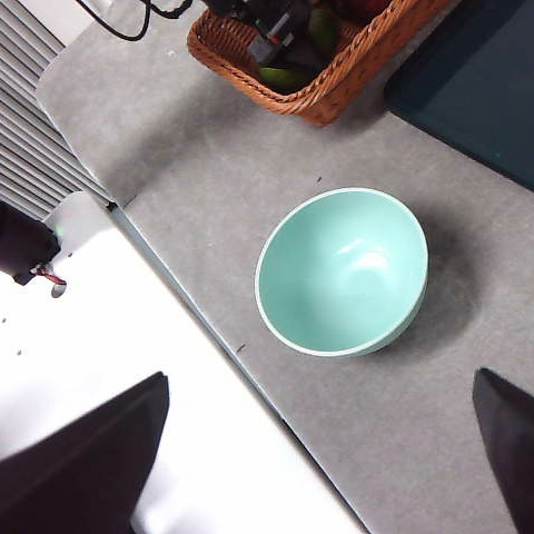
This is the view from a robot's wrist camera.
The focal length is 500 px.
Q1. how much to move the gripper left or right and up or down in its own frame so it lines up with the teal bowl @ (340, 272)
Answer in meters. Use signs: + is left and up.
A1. (-0.014, -0.069)

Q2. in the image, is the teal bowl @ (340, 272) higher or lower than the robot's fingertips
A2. higher

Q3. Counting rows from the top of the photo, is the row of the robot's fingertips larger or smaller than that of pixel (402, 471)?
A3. smaller

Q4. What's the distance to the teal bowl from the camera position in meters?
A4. 0.379

